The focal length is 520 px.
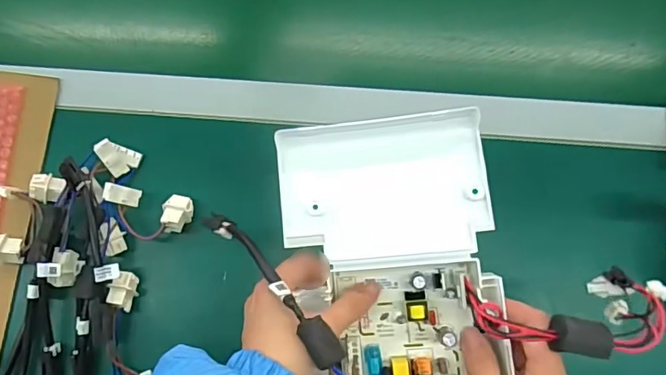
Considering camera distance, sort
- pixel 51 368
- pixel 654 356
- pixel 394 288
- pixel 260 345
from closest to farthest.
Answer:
pixel 260 345 < pixel 394 288 < pixel 51 368 < pixel 654 356

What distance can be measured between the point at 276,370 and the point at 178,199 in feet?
0.72

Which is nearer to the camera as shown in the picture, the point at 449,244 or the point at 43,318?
the point at 449,244

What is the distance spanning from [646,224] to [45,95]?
58.3cm

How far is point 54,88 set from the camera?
0.49m

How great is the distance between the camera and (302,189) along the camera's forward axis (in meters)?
0.34

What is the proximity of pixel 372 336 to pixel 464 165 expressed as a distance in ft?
0.42

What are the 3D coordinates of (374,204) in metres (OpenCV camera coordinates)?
(0.026, 0.011, 0.342)

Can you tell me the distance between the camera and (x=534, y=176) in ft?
1.72

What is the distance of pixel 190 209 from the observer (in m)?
0.46

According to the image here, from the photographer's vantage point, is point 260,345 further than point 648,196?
No

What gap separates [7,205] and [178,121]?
0.576 ft

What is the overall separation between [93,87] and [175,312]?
0.787ft

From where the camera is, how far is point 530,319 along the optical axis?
340 millimetres

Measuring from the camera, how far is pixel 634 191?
0.51m

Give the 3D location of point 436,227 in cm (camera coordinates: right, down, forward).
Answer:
(6.4, 2.5, 33.5)

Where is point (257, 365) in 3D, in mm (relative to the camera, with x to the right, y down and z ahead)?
(-44, 102, 293)

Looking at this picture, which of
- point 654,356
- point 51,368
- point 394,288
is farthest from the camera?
point 654,356

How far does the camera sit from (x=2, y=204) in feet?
1.49

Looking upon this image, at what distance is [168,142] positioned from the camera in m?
0.49

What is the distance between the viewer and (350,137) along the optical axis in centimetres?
34.7

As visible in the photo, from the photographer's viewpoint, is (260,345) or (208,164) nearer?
(260,345)
